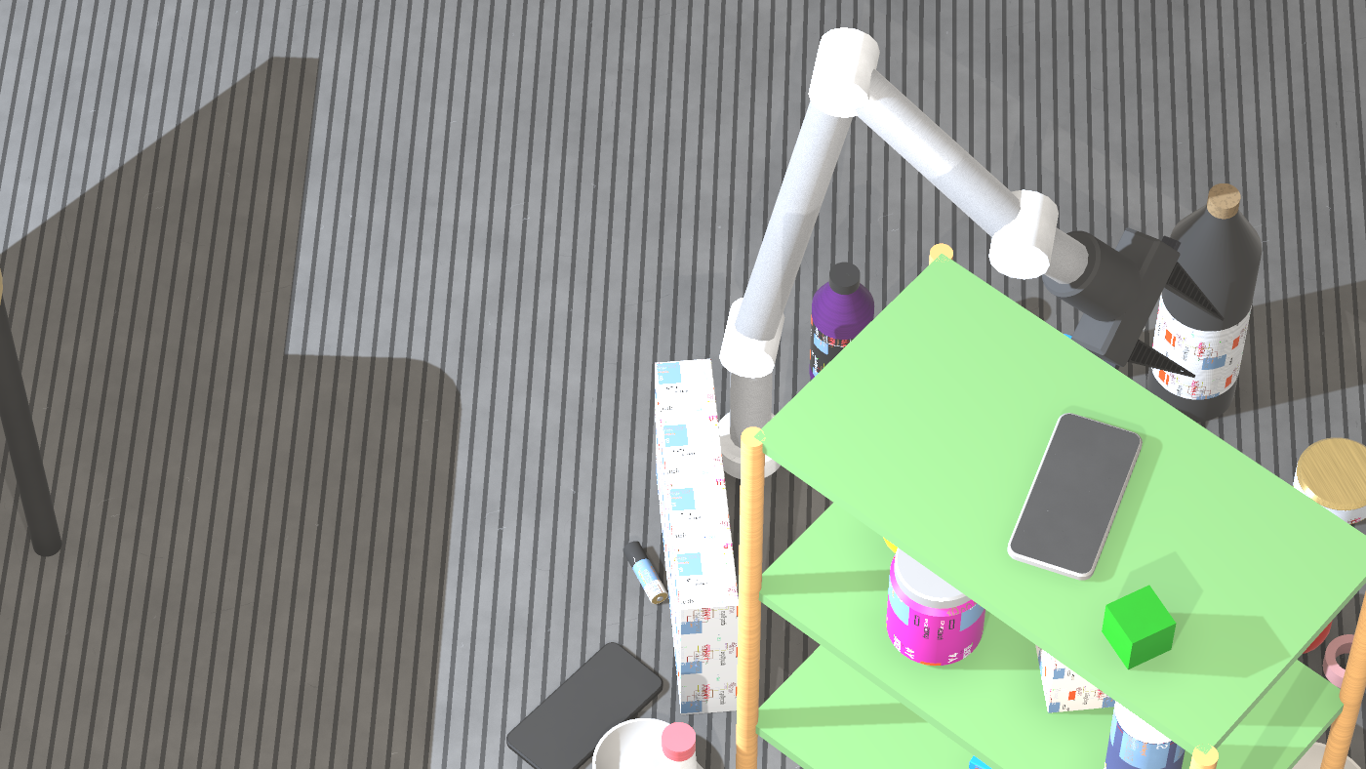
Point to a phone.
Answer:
(584, 709)

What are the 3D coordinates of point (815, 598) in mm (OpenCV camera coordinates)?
(110, 178, 3340)

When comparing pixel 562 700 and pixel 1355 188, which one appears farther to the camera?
pixel 1355 188

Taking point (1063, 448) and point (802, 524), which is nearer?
point (1063, 448)

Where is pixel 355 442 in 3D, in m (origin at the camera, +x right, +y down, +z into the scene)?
(-0.324, 0.057, 3.979)

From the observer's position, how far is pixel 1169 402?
13.047 feet

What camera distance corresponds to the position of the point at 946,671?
10.825 ft

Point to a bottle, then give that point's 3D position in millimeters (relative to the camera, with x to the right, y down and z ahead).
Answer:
[838, 314], at (151, -68, 3910)

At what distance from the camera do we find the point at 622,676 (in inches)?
150.20

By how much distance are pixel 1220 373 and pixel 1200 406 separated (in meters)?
0.054

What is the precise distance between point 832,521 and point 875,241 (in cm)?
78.5

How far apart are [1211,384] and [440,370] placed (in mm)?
765

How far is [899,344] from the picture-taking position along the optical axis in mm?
3218

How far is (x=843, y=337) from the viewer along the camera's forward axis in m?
3.927

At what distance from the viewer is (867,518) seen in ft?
10.251

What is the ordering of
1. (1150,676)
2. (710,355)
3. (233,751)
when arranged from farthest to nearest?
(710,355), (233,751), (1150,676)

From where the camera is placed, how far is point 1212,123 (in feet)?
13.803

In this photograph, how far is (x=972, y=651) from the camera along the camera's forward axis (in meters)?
3.302

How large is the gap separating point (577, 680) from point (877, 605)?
552 mm
